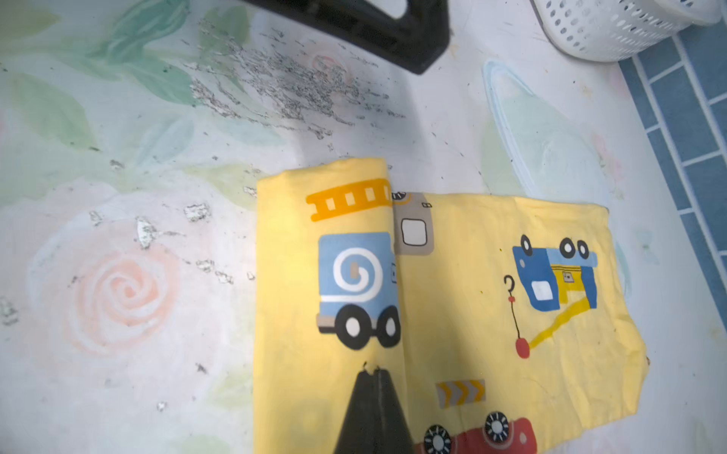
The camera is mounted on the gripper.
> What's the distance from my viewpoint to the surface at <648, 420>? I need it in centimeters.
24.0
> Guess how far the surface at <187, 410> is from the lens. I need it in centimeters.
12.3
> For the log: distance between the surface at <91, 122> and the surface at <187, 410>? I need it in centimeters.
14.7
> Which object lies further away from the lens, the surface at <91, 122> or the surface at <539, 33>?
surface at <539, 33>
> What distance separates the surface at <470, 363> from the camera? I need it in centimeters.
17.7
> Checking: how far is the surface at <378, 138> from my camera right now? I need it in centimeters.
19.8
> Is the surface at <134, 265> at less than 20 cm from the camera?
yes
